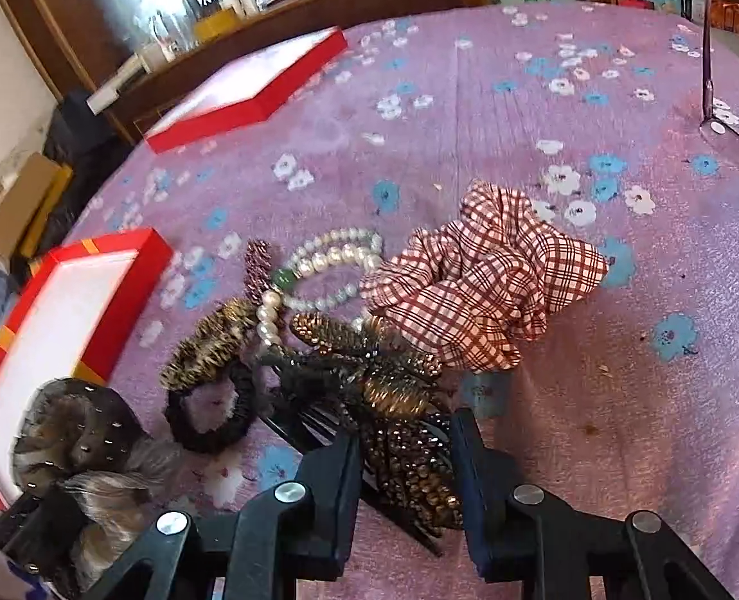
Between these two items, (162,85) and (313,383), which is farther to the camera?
(162,85)

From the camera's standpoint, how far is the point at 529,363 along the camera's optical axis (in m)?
0.145

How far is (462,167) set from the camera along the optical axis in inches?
9.18

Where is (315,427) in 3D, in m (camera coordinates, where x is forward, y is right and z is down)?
(0.119, -0.018, 0.040)

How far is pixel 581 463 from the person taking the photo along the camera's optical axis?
11.4 cm

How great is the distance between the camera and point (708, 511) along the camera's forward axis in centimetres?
8.0

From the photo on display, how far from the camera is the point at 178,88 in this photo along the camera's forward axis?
34.84 inches

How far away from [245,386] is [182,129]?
43.1cm

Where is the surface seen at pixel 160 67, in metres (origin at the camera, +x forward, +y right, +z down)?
(0.823, -0.579, -0.628)

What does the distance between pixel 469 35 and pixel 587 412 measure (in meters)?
0.470

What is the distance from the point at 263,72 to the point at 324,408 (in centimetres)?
48.1

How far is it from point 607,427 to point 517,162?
0.549ft

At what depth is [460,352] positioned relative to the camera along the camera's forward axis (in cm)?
13.3

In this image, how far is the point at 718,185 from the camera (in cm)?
15.7

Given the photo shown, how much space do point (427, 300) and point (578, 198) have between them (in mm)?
116

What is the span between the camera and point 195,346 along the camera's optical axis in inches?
8.02

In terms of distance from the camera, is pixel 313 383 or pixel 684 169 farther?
pixel 684 169

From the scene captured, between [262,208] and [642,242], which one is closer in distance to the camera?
[642,242]

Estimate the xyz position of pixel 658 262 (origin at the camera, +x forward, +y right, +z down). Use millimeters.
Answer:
(148, 134, -19)

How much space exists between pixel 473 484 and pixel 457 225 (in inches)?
4.23

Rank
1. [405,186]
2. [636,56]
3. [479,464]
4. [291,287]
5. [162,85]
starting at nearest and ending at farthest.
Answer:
[479,464]
[291,287]
[405,186]
[636,56]
[162,85]

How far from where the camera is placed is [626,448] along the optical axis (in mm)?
110

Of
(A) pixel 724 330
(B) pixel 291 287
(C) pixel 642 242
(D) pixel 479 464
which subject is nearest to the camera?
(D) pixel 479 464
